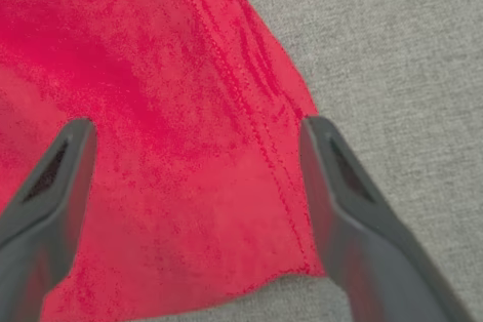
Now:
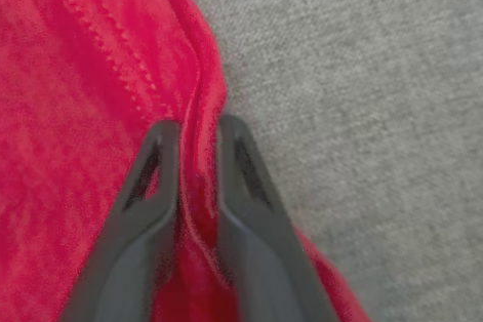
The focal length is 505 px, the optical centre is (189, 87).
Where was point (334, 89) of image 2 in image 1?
[323, 58]
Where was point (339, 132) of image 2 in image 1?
[324, 78]
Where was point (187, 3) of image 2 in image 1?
[251, 14]
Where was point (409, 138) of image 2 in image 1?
[359, 82]
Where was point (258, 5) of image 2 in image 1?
[288, 16]
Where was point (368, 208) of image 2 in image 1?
[335, 114]
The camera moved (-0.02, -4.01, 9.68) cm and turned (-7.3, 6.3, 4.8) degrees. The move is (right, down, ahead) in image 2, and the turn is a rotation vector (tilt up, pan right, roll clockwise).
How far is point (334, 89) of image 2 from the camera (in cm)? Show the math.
Match in image 1: (323, 58)
Lens distortion: small
Corrected for the turn = (323, 58) rotated by (7.3, -6.3, -4.8) degrees = (261, -15)
Disparity in y = -15 - 89 = -104 px
Pixels from centre = -15 - 87 = -102 px
Depth = (focal length · move down - pixels from centre · move ahead) / disparity = (505 · (-4.01) - (-102) · 9.68) / (-104) = (-2025.05 - (-987.36)) / (-104) = -1037.69 / (-104) = 10.0 cm
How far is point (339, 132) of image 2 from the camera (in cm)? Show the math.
Match in image 1: (324, 78)
Lens distortion: small
Corrected for the turn = (324, 78) rotated by (7.3, -6.3, -4.8) degrees = (263, 5)
Disparity in y = 5 - 132 = -127 px
Pixels from centre = 5 - 87 = -82 px
Depth = (focal length · move down - pixels from centre · move ahead) / disparity = (505 · (-4.01) - (-82) · 9.68) / (-127) = (-2025.05 - (-793.76)) / (-127) = -1231.29 / (-127) = 9.7 cm
